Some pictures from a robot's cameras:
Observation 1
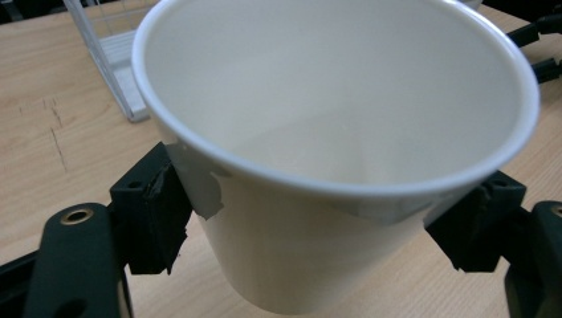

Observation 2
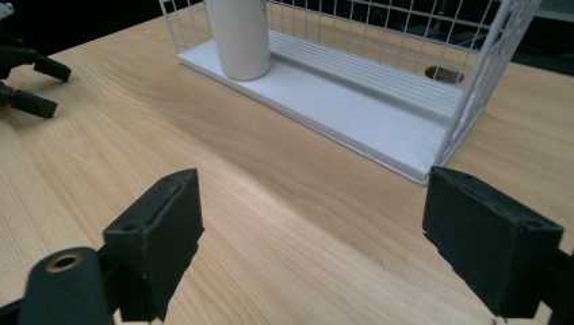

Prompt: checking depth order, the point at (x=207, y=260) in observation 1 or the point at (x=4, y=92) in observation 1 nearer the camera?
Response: the point at (x=207, y=260) in observation 1

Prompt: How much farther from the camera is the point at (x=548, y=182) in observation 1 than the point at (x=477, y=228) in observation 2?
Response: 18.5 cm

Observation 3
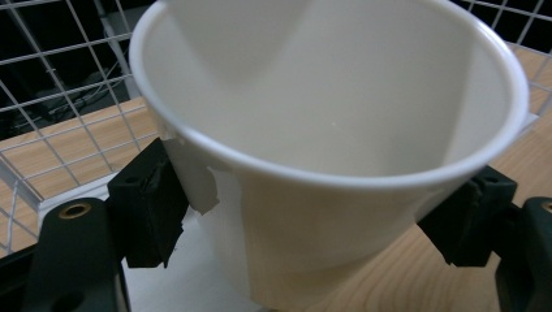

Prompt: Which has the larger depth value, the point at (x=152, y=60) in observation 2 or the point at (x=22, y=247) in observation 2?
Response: the point at (x=152, y=60) in observation 2

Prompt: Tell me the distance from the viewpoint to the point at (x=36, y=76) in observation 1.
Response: 31.5 cm

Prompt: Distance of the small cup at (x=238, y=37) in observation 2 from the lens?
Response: 33.3 cm

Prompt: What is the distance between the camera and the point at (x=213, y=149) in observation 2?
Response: 31.4 cm

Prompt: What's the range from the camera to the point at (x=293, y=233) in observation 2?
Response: 24.0 cm

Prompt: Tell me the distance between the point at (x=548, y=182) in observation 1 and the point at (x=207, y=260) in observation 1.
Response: 30.4 cm

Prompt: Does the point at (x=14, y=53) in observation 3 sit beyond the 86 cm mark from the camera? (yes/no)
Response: yes

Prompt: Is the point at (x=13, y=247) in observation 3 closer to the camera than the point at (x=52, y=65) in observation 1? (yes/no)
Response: yes

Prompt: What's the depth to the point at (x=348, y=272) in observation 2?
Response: 21.7 cm

